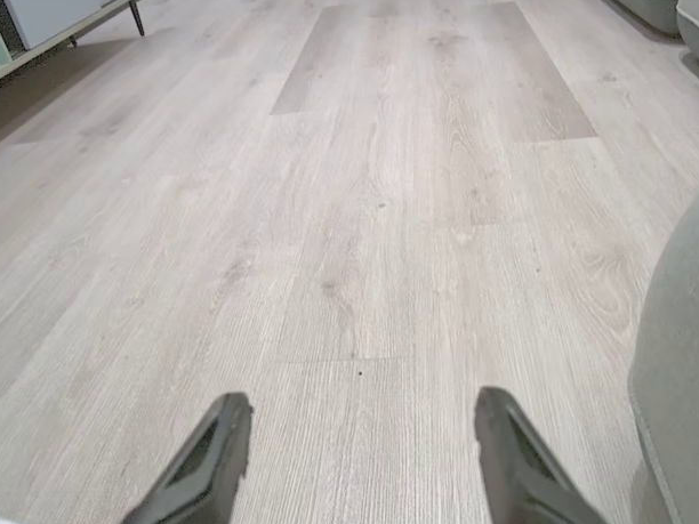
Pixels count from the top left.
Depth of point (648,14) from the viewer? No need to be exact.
1.6 meters.

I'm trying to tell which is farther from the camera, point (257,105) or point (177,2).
Point (177,2).

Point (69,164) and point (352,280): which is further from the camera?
Point (69,164).

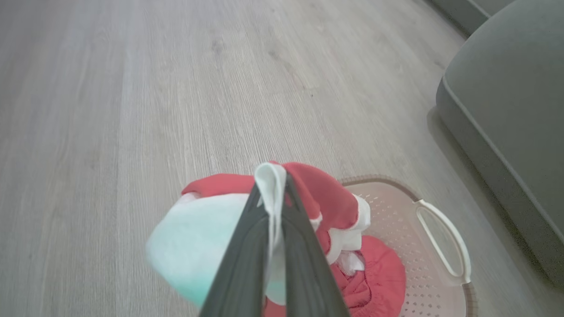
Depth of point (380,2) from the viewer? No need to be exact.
0.9 meters.

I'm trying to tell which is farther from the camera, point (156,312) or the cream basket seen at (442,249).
Point (156,312).

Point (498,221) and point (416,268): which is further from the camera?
Point (498,221).

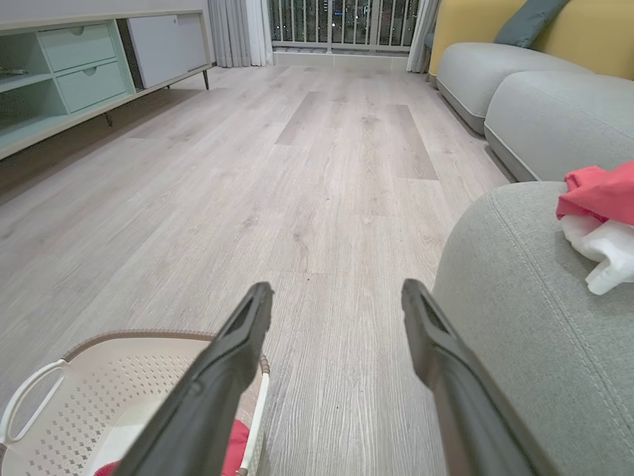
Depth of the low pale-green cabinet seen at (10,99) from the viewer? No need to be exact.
1.3 meters.

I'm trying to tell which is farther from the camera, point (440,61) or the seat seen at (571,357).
Point (440,61).

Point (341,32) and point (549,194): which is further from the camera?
Point (341,32).

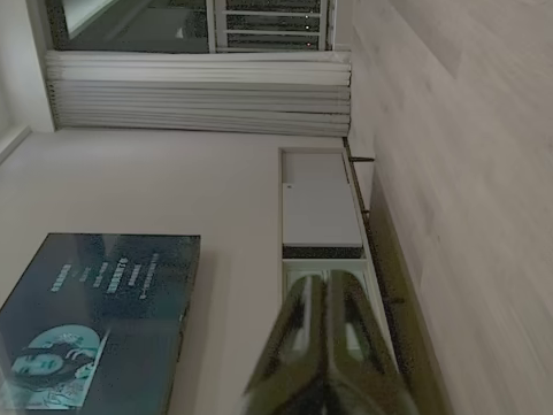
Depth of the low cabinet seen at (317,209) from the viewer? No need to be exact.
2.4 meters.

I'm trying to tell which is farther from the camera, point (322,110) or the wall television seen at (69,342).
Point (322,110).

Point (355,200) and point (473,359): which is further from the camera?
Point (355,200).

